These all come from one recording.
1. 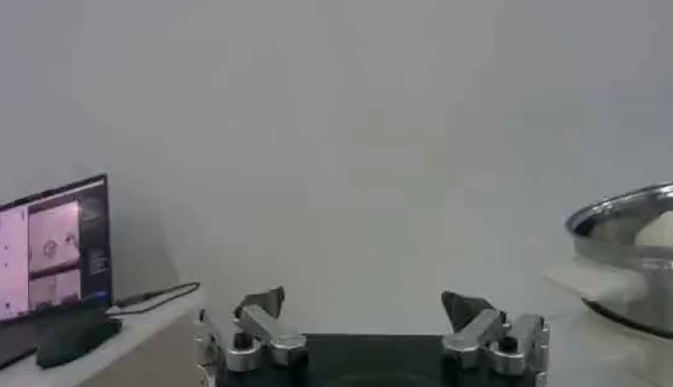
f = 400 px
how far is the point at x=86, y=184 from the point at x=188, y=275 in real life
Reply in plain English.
The real-world distance between the point at x=188, y=275 and the point at x=86, y=184 is approximately 26.3 centimeters.

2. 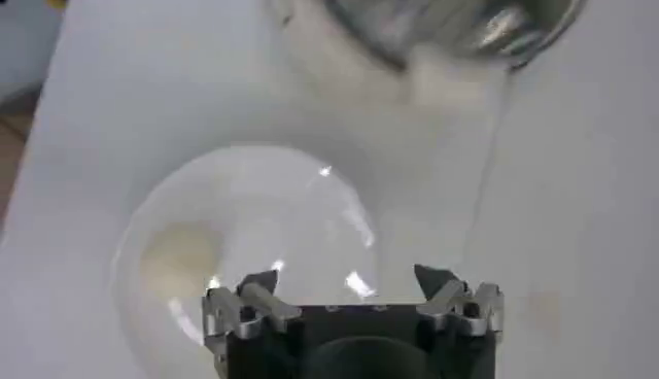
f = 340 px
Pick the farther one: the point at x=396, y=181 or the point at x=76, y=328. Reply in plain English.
Of the point at x=396, y=181 and the point at x=76, y=328, the one farther from the camera is the point at x=396, y=181.

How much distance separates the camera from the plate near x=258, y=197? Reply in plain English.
The camera's distance to the plate near x=258, y=197 comes out to 40.7 centimeters.

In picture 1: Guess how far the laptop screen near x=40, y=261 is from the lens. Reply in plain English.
The depth at the laptop screen near x=40, y=261 is 78.6 centimeters.

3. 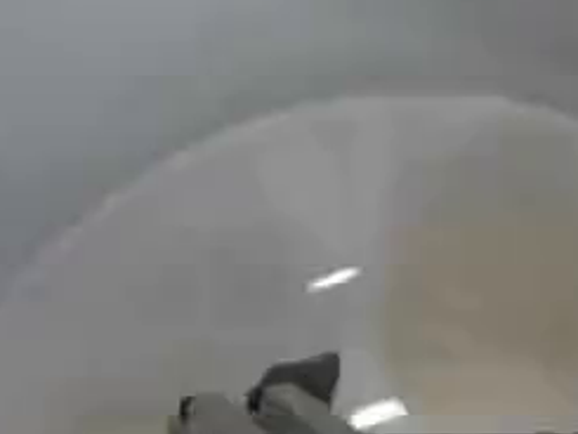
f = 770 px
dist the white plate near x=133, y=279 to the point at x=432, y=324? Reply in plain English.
The distance of the white plate near x=133, y=279 from the point at x=432, y=324 is about 9.3 centimeters.

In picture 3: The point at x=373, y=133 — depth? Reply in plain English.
The point at x=373, y=133 has a depth from the camera of 23.3 centimeters.

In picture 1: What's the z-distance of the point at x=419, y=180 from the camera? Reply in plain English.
The point at x=419, y=180 sits 72.0 centimeters from the camera.

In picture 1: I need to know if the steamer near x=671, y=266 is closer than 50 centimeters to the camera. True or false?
true

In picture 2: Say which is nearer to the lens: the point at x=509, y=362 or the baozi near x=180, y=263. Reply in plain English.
The nearer to the camera, of the point at x=509, y=362 and the baozi near x=180, y=263, is the baozi near x=180, y=263.

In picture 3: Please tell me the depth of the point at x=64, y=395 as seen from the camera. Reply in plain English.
The range from the camera to the point at x=64, y=395 is 24.6 centimeters.

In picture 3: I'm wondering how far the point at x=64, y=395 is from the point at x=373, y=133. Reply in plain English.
From the point at x=373, y=133 to the point at x=64, y=395 it is 11.8 centimeters.

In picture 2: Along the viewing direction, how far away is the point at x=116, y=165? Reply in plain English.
The point at x=116, y=165 lies at roughly 35.6 centimeters from the camera.

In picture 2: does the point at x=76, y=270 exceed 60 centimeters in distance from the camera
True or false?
false

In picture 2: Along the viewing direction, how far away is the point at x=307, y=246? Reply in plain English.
The camera is separated from the point at x=307, y=246 by 44.1 centimeters.

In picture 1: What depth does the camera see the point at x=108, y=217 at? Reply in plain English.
Relative to the camera, the point at x=108, y=217 sits at a depth of 75.5 centimeters.

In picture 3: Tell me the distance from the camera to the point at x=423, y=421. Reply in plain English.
The depth at the point at x=423, y=421 is 25.3 centimeters.

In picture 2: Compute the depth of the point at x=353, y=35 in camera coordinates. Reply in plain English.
In camera coordinates, the point at x=353, y=35 has a depth of 29.0 centimeters.

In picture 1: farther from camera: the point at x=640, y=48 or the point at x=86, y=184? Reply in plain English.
Comparing the point at x=640, y=48 with the point at x=86, y=184, the object at greater depth is the point at x=86, y=184.

